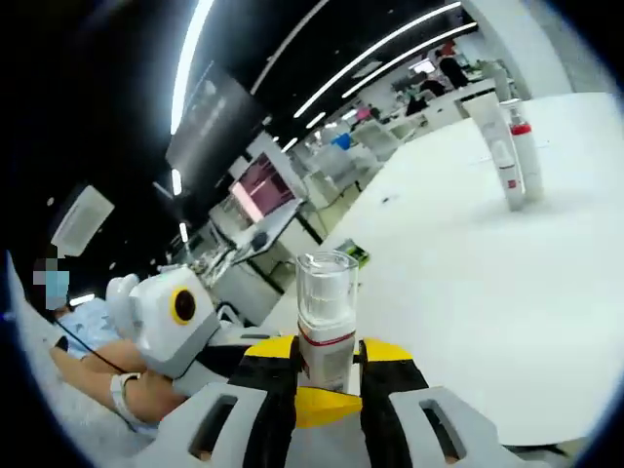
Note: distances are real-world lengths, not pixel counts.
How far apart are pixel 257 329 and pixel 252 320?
5.868 feet

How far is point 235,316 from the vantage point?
1.261 meters

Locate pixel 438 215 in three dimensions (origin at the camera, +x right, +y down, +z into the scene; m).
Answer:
(0.232, -0.058, 0.374)

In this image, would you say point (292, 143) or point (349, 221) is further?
point (292, 143)

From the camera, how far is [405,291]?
29.7 cm

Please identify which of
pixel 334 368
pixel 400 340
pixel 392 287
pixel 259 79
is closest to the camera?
pixel 334 368

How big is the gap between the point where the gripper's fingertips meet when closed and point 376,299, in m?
0.213

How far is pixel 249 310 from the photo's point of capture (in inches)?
68.05

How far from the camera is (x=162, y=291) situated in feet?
0.338

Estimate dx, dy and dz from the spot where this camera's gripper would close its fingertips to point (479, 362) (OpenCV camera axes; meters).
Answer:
(0.147, 0.065, 0.013)

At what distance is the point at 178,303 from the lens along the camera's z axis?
0.368 feet

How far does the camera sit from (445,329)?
0.665 feet

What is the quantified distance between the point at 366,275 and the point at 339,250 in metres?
0.159

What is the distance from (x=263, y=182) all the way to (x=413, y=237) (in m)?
0.611

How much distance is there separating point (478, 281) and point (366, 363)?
0.743 feet

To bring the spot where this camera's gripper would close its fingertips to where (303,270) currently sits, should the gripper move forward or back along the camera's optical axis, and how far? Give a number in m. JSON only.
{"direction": "back", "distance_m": 0.035}

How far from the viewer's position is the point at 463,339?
174mm

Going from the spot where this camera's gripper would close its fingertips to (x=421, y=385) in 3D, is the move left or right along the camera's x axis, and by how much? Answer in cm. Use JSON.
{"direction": "right", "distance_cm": 2.5}

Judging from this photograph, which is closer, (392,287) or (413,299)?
(413,299)

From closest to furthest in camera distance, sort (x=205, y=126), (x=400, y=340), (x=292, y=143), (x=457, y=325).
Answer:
(x=457, y=325) < (x=400, y=340) < (x=205, y=126) < (x=292, y=143)

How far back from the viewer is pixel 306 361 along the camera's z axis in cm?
9.8

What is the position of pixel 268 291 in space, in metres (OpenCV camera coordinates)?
(-0.525, 0.435, 1.848)

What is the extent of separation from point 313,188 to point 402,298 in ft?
11.229

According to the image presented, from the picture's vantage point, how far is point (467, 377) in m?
0.138

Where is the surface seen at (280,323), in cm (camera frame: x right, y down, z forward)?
(-10.7, 18.9, 46.2)

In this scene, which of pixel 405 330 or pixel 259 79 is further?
pixel 259 79

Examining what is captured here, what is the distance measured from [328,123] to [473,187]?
5.486m
